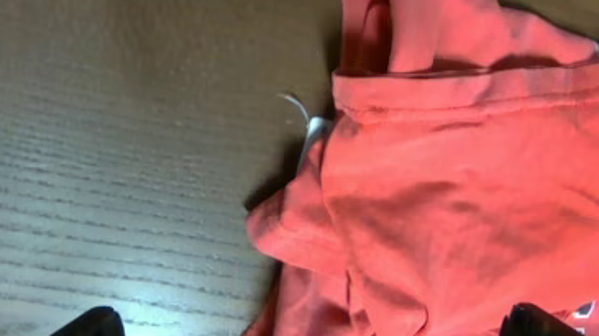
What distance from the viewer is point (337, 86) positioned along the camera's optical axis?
0.695 feet

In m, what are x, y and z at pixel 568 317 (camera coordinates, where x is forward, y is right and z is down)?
(0.302, 0.153, 0.085)

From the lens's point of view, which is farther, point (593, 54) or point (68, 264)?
point (593, 54)

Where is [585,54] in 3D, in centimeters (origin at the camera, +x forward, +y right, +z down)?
(25.7, 14.2, -5.6)

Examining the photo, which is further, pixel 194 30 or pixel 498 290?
pixel 498 290

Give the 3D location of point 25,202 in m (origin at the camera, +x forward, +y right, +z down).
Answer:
(0.209, -0.106, 0.013)

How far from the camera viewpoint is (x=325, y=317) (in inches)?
9.37

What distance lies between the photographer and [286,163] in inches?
9.30

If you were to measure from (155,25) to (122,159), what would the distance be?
0.055 metres

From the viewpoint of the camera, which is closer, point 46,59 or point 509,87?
point 46,59

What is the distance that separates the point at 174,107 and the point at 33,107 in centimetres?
5.2

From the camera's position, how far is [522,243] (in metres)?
0.257

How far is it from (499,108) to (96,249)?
0.598 ft

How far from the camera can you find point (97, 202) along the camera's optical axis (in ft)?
0.713

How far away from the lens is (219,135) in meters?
0.224

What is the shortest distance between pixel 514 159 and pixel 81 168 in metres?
0.189

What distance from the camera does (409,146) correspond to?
0.226 metres

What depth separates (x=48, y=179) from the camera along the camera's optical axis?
8.25 inches

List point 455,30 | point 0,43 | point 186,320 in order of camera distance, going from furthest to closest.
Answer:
point 186,320 → point 455,30 → point 0,43

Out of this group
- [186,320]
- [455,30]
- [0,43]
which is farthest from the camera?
[186,320]

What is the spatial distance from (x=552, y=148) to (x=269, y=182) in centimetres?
13.5

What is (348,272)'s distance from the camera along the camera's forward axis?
0.233 meters

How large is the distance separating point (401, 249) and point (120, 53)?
143 mm
